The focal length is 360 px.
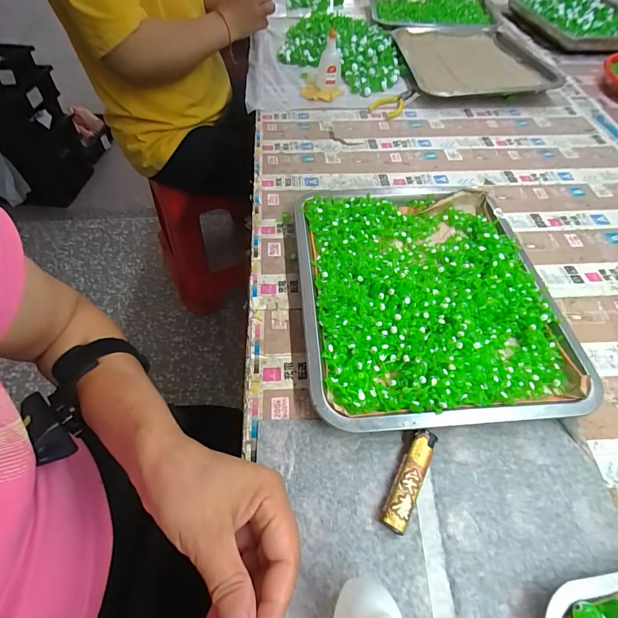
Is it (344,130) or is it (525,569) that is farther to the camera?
(344,130)

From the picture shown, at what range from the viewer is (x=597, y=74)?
0.731m

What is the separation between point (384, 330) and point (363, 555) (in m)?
0.185

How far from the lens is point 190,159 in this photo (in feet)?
2.729

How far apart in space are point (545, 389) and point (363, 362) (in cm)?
16.7

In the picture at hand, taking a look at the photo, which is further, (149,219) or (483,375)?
(149,219)

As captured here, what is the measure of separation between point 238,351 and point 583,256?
2.903 feet

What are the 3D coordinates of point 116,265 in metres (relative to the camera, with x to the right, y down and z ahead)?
(-0.718, -0.161, 1.343)

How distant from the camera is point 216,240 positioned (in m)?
1.541

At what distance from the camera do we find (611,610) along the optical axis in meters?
0.234

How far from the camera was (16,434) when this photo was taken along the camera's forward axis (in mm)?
218

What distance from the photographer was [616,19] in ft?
2.780

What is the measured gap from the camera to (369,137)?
0.602 meters

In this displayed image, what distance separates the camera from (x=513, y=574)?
0.257 metres

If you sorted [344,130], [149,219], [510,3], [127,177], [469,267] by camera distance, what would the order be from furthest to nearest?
[127,177], [149,219], [510,3], [344,130], [469,267]

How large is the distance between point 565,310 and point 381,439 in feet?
0.858

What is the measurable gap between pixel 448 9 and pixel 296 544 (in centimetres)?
118.6

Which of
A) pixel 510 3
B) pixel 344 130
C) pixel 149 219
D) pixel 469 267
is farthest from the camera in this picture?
pixel 149 219

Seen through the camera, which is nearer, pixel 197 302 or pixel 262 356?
pixel 262 356

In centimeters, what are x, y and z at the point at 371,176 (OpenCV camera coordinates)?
(9.2, -19.5, 53.1)

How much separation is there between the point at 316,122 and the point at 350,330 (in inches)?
17.80

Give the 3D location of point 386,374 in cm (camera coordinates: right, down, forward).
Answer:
(7.2, 6.1, 33.6)

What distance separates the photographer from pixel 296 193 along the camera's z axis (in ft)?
1.669
